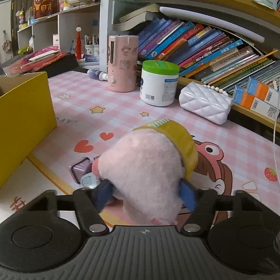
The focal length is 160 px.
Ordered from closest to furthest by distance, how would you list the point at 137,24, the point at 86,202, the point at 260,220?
the point at 260,220
the point at 86,202
the point at 137,24

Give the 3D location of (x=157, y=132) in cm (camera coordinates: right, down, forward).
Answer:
(1.6, -0.7, 14.6)

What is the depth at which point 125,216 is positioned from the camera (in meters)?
0.179

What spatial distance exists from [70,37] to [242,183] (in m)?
0.986

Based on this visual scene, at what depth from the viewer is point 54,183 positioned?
0.670 feet

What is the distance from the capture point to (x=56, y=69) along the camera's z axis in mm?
573

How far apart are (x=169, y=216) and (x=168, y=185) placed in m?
0.029

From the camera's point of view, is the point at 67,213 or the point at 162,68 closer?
the point at 67,213

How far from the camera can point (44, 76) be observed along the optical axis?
234 mm

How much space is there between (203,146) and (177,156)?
17.1 centimetres

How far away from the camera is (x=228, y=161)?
0.856ft

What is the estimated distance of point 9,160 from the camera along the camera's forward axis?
0.642 feet

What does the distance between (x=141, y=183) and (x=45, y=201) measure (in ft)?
0.248

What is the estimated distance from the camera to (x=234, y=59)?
36.2 cm

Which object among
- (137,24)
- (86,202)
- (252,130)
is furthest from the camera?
(137,24)

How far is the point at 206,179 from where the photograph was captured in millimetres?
229

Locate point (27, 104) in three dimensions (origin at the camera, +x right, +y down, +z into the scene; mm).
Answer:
(-186, -60, 214)

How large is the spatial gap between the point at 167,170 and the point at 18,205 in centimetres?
21.0

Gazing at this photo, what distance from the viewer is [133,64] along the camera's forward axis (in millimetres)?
409

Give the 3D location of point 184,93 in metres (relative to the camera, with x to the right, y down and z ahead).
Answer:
(0.102, -0.110, 0.356)

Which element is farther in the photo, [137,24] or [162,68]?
[137,24]

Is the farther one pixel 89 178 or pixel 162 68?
pixel 162 68

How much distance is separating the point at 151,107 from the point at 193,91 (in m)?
0.107
